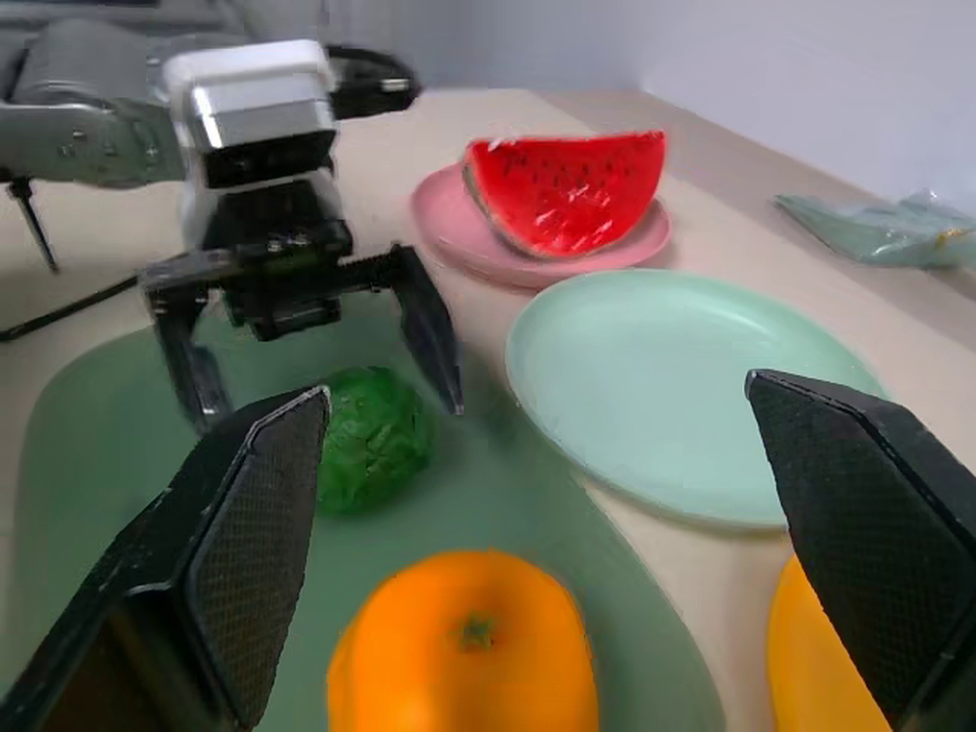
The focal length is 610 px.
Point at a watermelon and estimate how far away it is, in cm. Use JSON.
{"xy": [560, 199], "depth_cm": 42.3}
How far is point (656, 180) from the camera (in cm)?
45.5
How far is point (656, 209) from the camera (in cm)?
49.2
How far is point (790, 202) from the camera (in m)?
0.57
